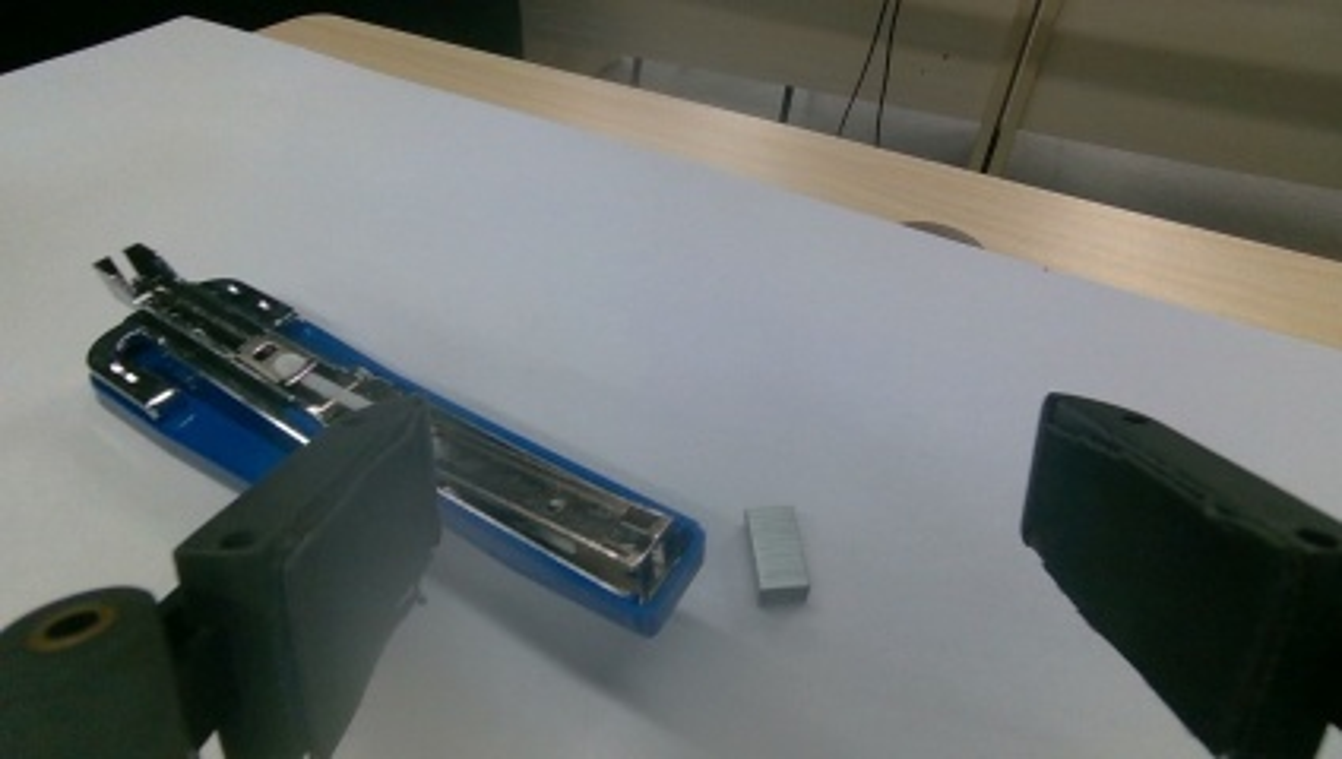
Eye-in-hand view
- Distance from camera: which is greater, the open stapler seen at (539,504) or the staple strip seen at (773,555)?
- My answer is the staple strip.
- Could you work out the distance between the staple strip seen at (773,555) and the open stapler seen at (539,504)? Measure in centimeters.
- Approximately 6 centimeters.
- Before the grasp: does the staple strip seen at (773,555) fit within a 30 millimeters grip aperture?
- yes
